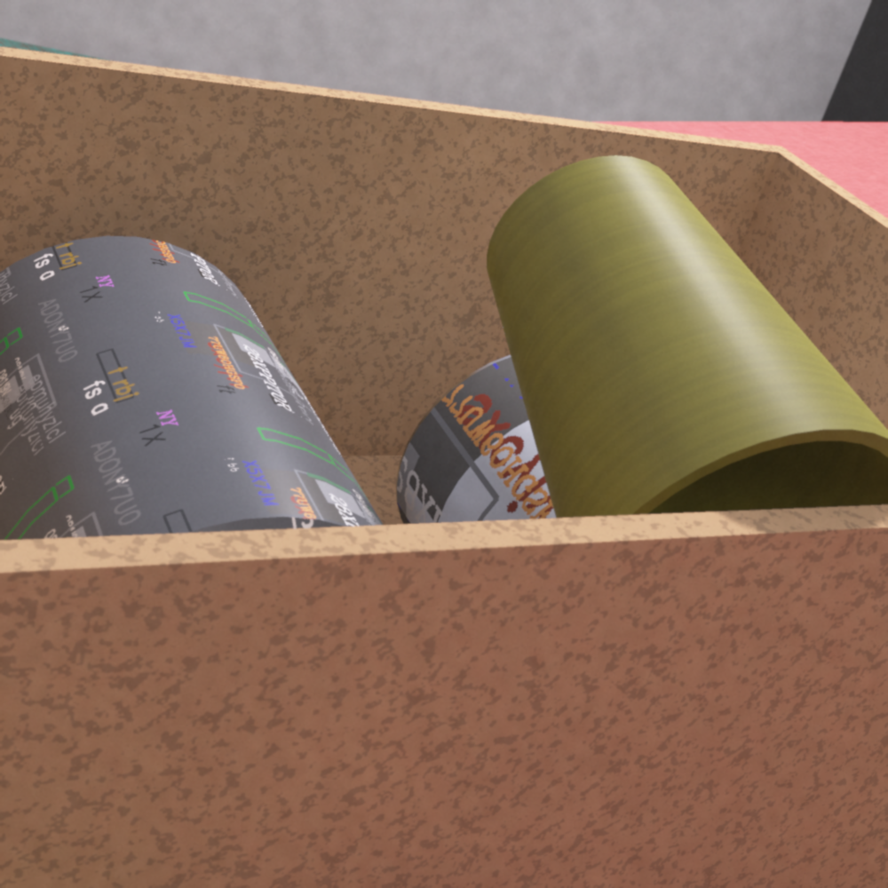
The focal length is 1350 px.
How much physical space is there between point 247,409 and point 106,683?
0.332 feet

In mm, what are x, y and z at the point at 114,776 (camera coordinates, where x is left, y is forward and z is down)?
(47, 193, 48)

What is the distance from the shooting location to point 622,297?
0.26m

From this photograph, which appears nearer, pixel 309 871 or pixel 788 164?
pixel 309 871

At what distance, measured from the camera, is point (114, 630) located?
6.99 inches

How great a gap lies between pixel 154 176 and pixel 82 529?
0.14 metres

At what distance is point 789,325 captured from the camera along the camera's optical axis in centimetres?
26.0

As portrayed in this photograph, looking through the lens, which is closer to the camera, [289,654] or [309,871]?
[289,654]

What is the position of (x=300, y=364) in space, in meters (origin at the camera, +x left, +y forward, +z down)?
(0.043, 0.406, -0.024)

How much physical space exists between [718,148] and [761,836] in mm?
227

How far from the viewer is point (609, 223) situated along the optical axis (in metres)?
0.28

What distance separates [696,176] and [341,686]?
273mm

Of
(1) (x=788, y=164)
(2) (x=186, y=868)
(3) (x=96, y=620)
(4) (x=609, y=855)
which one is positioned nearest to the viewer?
(3) (x=96, y=620)

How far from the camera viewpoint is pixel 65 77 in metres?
0.33

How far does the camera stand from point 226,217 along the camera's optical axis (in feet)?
1.21

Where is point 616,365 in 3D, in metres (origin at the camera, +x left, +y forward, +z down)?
(-0.032, 0.252, -0.015)

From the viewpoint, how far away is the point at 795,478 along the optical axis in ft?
0.94

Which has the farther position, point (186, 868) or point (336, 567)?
point (186, 868)

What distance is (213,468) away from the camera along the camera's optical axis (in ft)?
0.83

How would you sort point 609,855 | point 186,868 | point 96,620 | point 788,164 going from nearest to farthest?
point 96,620, point 186,868, point 609,855, point 788,164

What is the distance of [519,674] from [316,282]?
0.655 ft

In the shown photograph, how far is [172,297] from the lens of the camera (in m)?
0.31

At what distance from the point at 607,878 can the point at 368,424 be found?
0.646 ft
